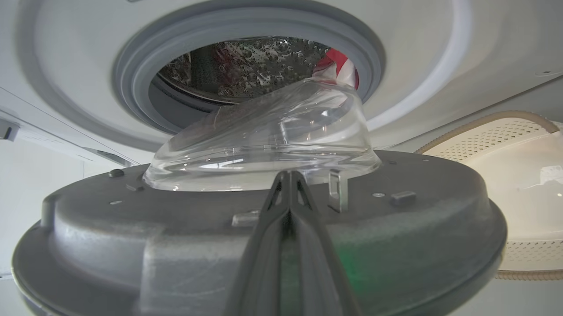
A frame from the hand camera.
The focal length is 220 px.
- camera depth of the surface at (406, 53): 19 centimetres
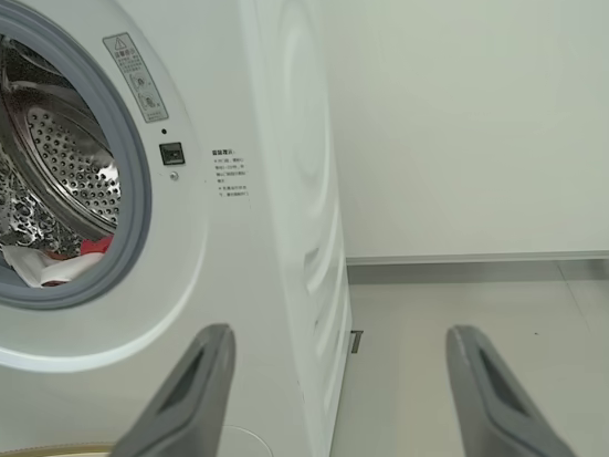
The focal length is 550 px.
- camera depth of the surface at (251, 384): 62 centimetres
